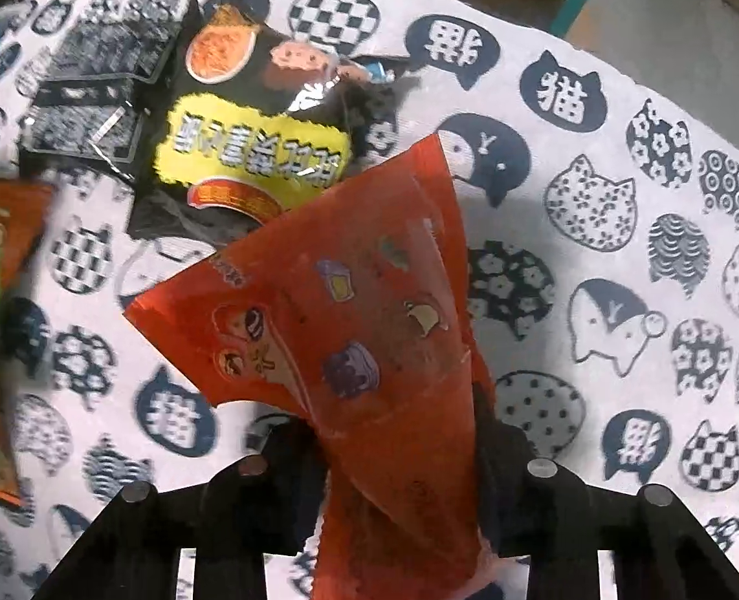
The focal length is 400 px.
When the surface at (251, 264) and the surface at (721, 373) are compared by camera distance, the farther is the surface at (721, 373).
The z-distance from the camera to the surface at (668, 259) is 5.4 in.
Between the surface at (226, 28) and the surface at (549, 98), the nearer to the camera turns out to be the surface at (226, 28).
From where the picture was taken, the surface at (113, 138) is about 4.9 in away.
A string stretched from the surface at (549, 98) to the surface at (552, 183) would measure 1.4 in.
